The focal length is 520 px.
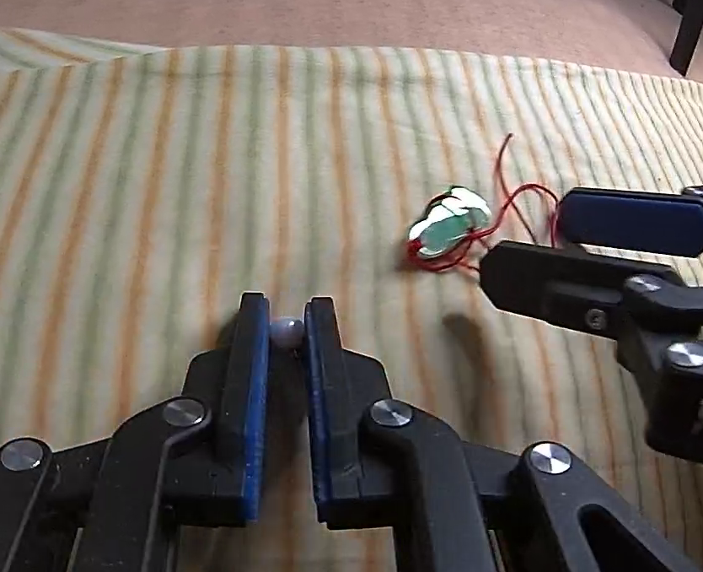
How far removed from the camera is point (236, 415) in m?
0.08

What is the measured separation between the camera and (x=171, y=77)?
14.7 centimetres

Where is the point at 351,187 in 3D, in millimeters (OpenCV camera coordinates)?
(0, -28, 147)

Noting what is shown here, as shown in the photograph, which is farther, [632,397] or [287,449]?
[632,397]

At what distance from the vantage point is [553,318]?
0.388 ft

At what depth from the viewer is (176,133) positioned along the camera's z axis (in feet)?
0.46

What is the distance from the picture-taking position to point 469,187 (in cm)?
16.0

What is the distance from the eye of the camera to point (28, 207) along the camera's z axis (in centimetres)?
11.6

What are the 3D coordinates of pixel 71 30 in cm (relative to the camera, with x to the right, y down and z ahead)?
(-10.1, -8.9, 15.1)

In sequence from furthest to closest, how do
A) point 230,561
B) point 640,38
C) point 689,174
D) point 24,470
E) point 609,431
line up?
point 640,38 → point 689,174 → point 609,431 → point 230,561 → point 24,470

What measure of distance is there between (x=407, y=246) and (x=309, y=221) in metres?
0.03

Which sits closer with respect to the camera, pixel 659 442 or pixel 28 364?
pixel 659 442

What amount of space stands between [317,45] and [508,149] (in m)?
0.08

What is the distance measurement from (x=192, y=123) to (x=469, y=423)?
11.3 centimetres

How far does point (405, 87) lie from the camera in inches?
6.81

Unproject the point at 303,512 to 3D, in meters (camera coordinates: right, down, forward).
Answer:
(-0.009, 0.050, 0.106)

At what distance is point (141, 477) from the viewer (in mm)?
66

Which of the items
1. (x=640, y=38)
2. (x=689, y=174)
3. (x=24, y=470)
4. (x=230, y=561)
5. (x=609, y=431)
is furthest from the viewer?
(x=640, y=38)

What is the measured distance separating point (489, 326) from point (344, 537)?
0.218ft

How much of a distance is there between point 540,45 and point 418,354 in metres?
0.17

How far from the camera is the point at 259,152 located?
0.14m

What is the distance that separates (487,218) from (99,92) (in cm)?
12.5

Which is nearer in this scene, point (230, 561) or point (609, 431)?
point (230, 561)
